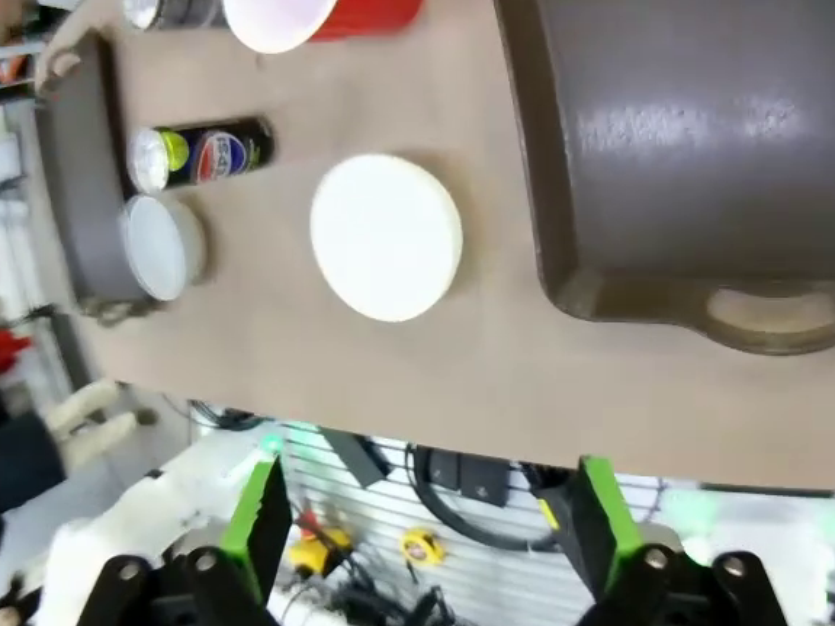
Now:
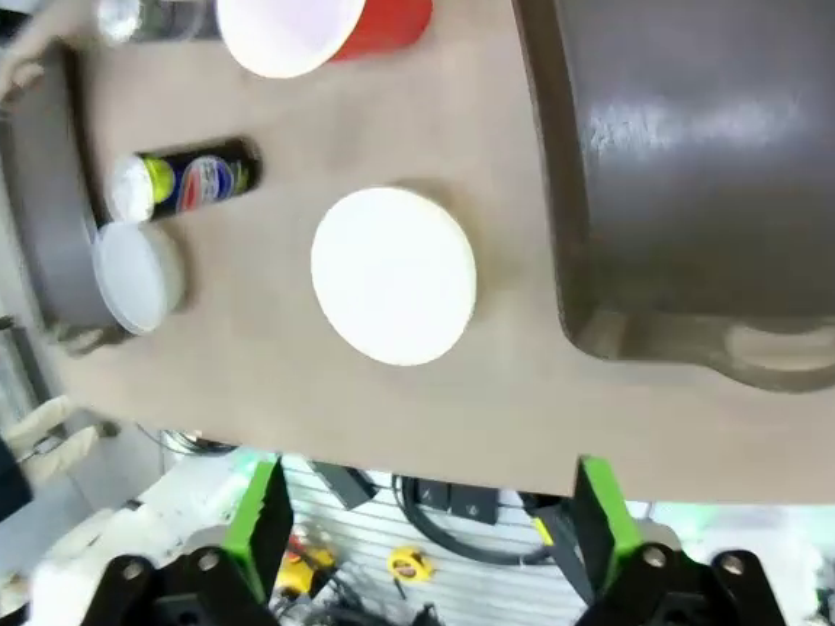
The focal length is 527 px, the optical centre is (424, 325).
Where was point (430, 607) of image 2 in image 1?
[437, 591]
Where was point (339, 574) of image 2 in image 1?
[354, 555]
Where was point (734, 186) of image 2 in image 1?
[711, 147]
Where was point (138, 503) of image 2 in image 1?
[160, 472]
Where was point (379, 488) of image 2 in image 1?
[393, 467]
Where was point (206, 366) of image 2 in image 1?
[225, 336]
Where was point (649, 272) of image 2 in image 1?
[631, 234]
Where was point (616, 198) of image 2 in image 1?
[595, 161]
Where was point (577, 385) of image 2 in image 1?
[565, 351]
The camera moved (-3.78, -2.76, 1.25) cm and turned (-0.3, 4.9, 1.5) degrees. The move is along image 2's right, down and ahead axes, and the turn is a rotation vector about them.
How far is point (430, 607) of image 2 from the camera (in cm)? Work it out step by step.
In image 1: (437, 591)
Lens distortion: too large to triangulate
Estimated depth: about 63.9 cm
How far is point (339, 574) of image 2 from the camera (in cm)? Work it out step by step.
In image 1: (354, 555)
Lens distortion: too large to triangulate
Estimated depth: about 81.4 cm
